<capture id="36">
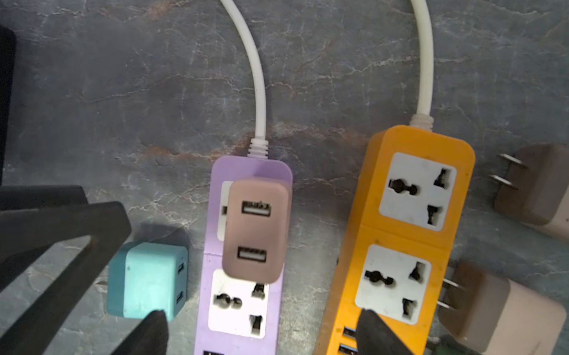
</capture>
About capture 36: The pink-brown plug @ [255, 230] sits 11.6 cm from the camera.
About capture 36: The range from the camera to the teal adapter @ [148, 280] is 17.0 cm.
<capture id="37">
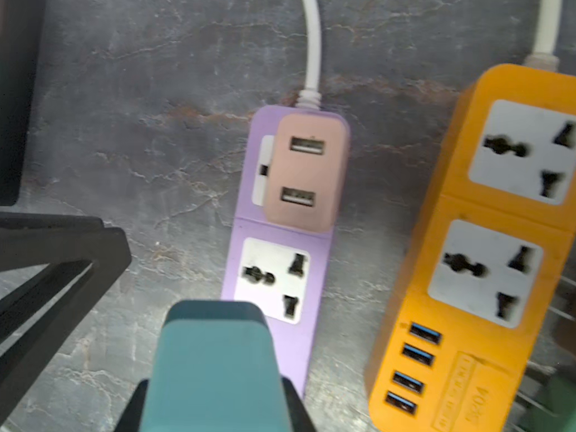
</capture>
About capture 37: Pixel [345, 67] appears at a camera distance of 21.3 cm.
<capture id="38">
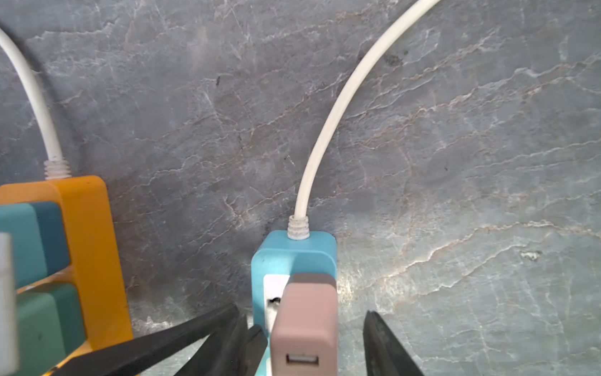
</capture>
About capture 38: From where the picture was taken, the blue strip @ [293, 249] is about 13.4 cm away.
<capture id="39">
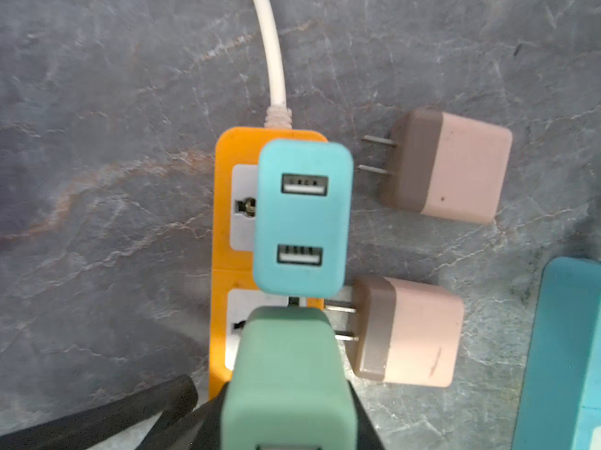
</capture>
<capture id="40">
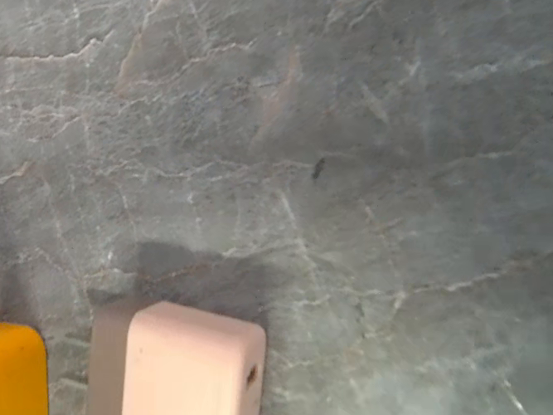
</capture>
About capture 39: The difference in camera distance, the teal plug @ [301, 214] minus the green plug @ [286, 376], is 2.1 cm.
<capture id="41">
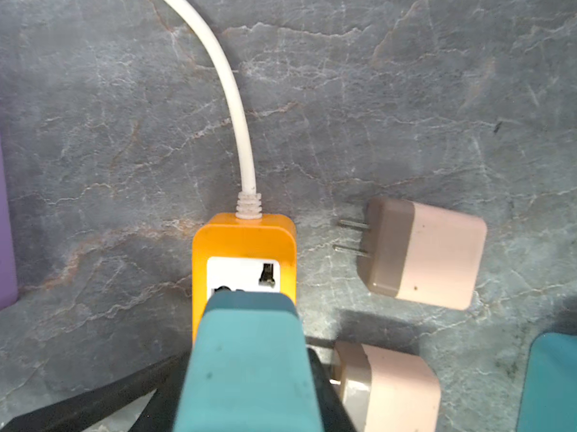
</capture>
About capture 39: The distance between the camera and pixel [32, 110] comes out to 15.2 cm.
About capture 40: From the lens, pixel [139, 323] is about 14.8 cm away.
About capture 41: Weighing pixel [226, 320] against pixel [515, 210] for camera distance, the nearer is pixel [226, 320].
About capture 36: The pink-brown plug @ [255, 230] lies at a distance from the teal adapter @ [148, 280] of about 10.0 cm.
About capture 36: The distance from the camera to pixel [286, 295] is 19.3 cm.
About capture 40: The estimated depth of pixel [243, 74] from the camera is 16.6 cm.
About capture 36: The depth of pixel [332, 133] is 19.0 cm.
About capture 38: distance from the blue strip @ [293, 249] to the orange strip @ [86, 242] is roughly 14.2 cm
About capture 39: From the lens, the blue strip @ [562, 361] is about 15.0 cm away.
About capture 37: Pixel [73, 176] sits 24.1 cm from the camera.
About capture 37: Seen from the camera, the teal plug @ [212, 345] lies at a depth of 7.9 cm.
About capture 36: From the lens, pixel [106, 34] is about 19.6 cm away.
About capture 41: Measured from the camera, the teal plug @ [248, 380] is 6.4 cm away.
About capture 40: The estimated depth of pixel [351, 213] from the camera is 15.9 cm.
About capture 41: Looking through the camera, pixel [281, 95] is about 16.8 cm away.
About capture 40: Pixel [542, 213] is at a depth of 14.9 cm.
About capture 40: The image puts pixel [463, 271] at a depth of 15.3 cm.
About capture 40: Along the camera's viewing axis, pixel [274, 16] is 16.3 cm out.
